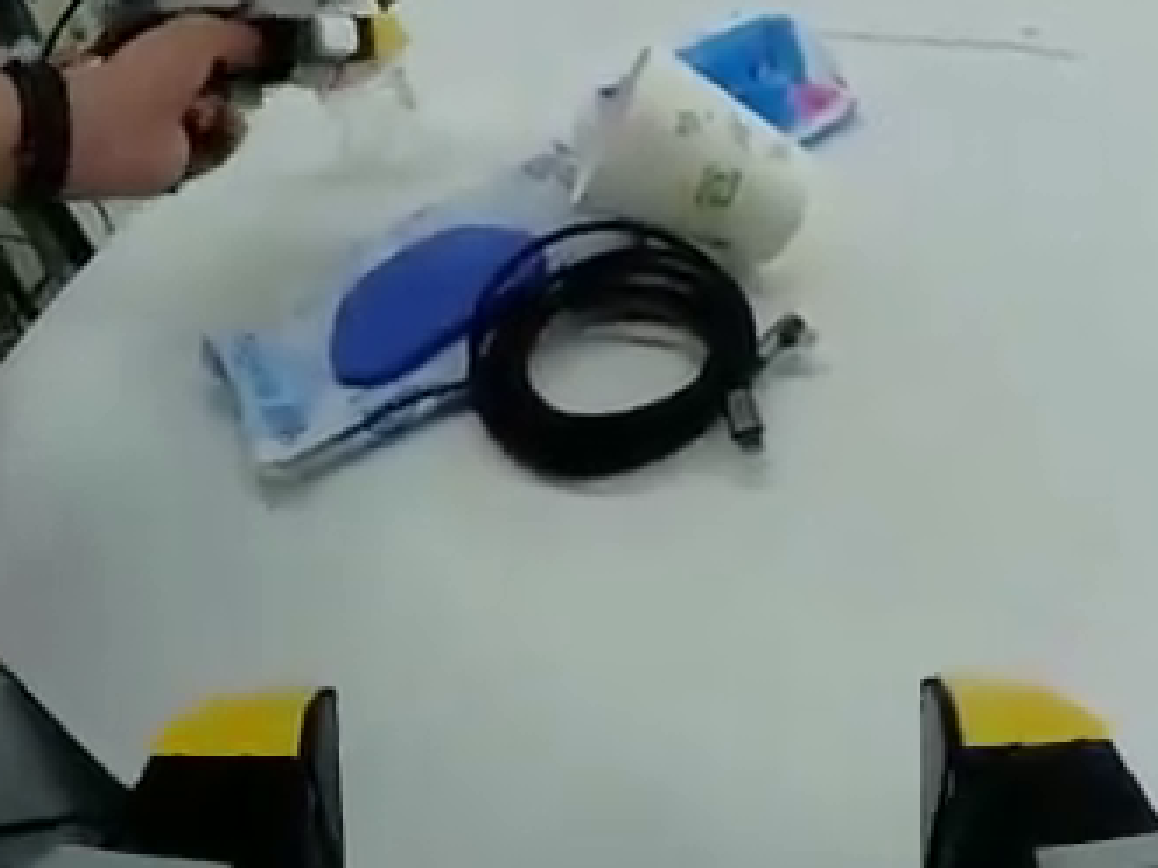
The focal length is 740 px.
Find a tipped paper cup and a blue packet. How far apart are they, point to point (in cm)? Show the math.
Tipped paper cup: pixel (697, 166), depth ≈ 26.6 cm
Blue packet: pixel (771, 82), depth ≈ 39.1 cm
Gap across the image ≈ 10.6 cm
Depth gap = 39.1 - 26.6 = 12.5 cm
Straight-line distance = √(gap across the image² + depth gap²) = √(10.6² + 12.5²) = 16.4 cm
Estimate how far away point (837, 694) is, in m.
0.18
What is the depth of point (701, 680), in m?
0.19
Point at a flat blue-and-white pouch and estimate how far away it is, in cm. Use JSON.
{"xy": [369, 327], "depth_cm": 32.0}
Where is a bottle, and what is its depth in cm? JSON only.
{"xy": [376, 85], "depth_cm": 43.0}
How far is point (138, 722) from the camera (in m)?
0.21
